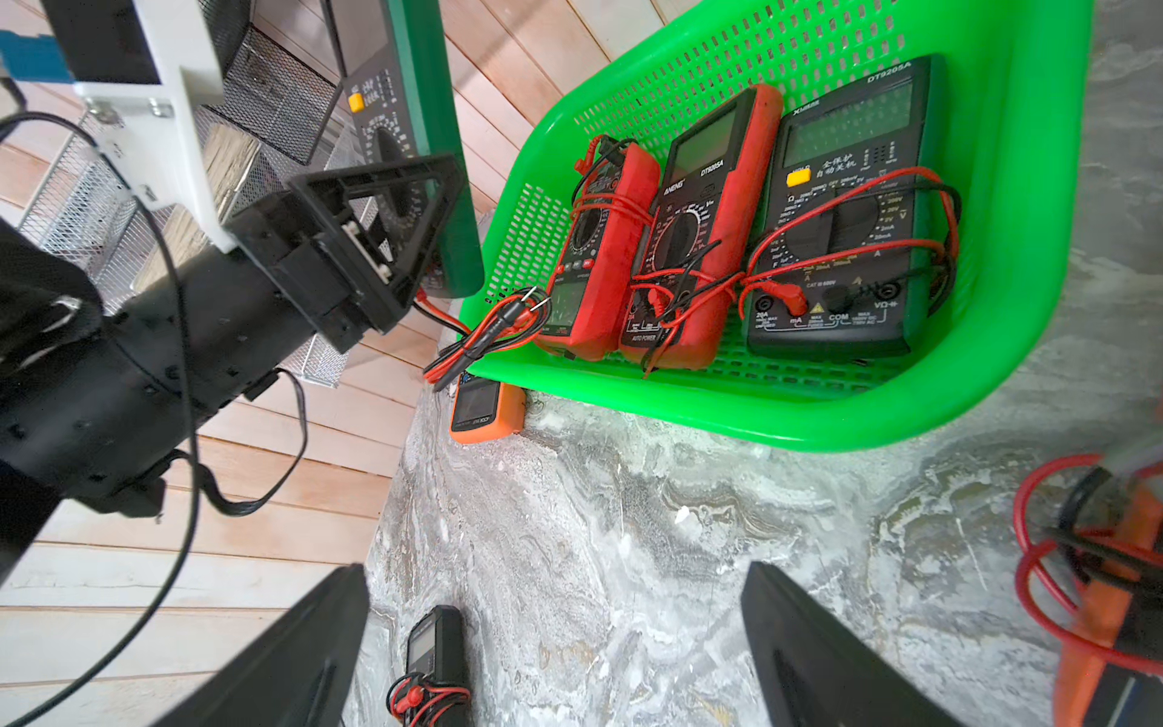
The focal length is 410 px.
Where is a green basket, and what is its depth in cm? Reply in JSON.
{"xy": [1015, 46], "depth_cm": 14.6}
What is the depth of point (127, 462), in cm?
16.5
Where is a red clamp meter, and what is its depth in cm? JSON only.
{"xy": [716, 162], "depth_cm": 28.2}
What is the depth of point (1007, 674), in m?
0.159
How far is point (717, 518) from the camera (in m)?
0.259
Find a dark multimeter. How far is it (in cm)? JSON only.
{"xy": [866, 132], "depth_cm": 23.0}
